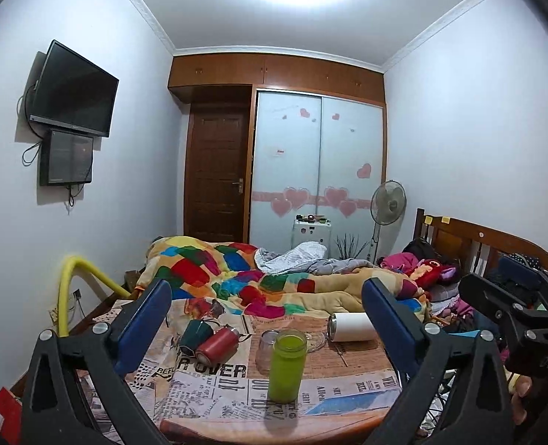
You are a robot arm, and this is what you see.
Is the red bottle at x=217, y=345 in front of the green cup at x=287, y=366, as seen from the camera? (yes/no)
no
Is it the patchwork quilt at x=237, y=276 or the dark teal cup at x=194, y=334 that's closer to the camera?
The dark teal cup is nearer the lens.
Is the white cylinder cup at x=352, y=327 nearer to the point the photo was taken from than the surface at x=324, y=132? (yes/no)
yes
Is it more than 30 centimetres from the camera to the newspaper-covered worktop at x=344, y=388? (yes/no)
yes
